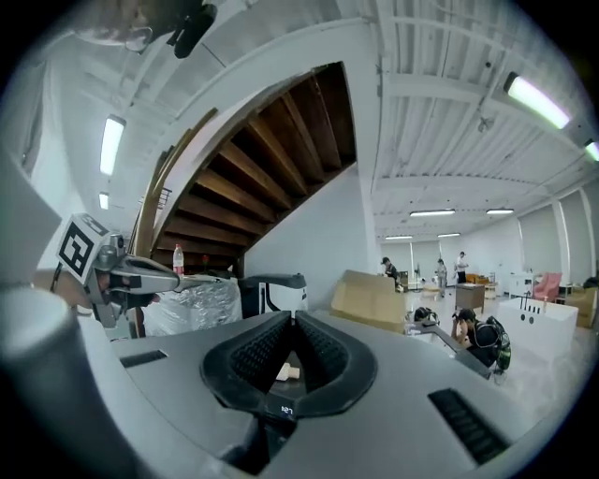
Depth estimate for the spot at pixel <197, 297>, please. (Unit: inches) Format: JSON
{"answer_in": 24}
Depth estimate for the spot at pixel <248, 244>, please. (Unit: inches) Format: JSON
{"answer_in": 76}
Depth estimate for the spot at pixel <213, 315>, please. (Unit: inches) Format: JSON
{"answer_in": 27}
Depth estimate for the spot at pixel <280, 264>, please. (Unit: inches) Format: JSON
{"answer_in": 72}
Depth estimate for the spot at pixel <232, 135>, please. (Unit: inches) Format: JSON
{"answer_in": 28}
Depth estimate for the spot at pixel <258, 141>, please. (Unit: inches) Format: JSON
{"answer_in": 35}
